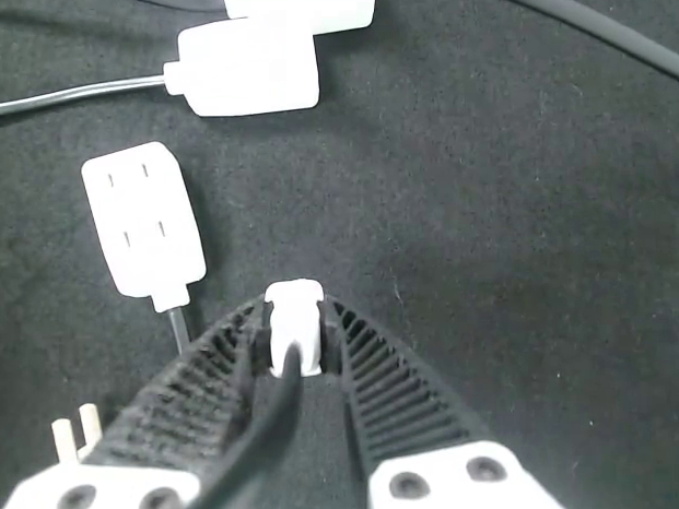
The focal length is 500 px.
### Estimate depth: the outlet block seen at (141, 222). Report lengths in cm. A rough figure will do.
Approx. 16 cm

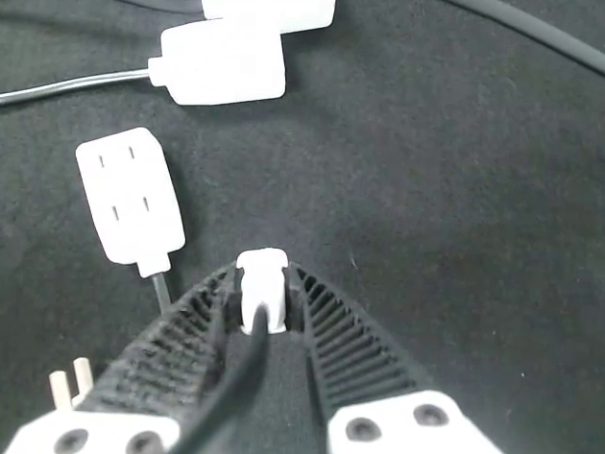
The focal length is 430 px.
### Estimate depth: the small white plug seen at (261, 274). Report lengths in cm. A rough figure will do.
Approx. 13 cm

